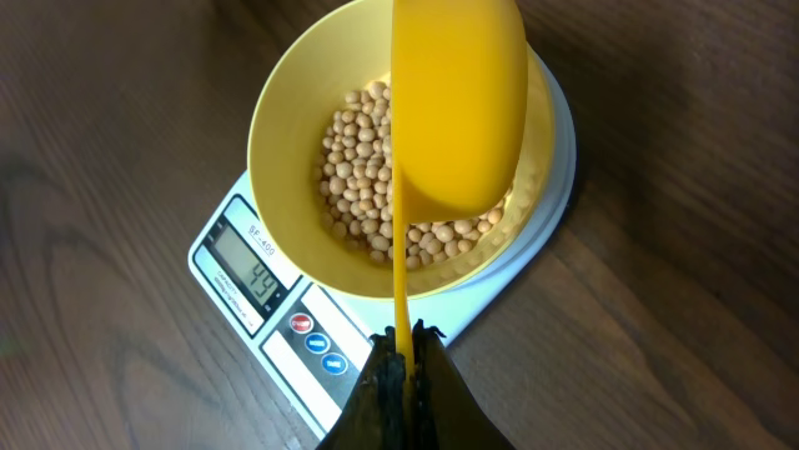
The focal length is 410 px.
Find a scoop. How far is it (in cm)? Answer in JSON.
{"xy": [458, 44], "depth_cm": 9.3}
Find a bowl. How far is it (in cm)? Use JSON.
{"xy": [337, 58], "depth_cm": 17.8}
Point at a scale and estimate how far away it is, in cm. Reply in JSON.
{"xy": [303, 325], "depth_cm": 22.0}
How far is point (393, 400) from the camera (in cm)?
6.8
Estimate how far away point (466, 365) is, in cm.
21.2
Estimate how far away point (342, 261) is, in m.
0.169
